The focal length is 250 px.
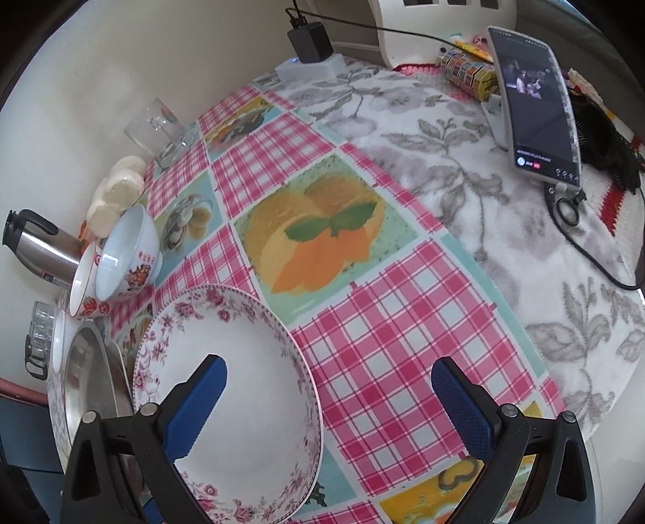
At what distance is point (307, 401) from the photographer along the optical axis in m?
0.13

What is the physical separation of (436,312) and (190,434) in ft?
0.45

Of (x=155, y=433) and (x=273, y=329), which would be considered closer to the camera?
(x=155, y=433)

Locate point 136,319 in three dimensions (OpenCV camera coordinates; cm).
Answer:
(-22.4, 4.2, 22.6)

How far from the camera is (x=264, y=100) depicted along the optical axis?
0.983 ft

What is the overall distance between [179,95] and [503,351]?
650 mm

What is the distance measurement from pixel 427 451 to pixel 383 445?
0.087 ft

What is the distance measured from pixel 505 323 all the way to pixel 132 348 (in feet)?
1.14

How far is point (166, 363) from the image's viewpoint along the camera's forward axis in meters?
0.18

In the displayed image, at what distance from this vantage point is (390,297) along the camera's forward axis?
14.9 cm

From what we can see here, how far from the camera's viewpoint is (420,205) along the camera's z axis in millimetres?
163

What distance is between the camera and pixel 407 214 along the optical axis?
16.3 cm

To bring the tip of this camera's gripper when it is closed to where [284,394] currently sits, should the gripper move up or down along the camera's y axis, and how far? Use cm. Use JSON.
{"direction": "down", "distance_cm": 3.1}

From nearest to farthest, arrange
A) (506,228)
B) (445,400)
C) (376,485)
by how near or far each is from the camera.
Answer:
(445,400) → (376,485) → (506,228)

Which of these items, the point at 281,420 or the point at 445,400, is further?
the point at 281,420

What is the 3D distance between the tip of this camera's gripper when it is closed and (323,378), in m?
0.03

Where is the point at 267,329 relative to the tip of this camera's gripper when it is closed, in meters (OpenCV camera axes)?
(-0.038, -0.009, 0.020)

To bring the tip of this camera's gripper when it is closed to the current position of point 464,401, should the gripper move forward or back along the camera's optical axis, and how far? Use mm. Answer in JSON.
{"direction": "back", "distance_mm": 56}

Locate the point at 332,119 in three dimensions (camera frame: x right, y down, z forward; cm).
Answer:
(0.6, -18.1, 22.8)

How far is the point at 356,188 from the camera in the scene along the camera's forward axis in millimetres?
185

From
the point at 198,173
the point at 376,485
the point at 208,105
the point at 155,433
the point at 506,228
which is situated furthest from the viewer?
the point at 208,105

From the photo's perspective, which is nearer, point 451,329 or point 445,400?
point 445,400

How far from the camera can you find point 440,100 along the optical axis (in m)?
0.20

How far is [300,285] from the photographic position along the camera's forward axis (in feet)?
0.56

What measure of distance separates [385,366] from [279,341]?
0.06 meters

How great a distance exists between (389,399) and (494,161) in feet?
0.66

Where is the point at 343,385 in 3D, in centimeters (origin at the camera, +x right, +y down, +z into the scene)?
(1.0, 6.0, 13.9)
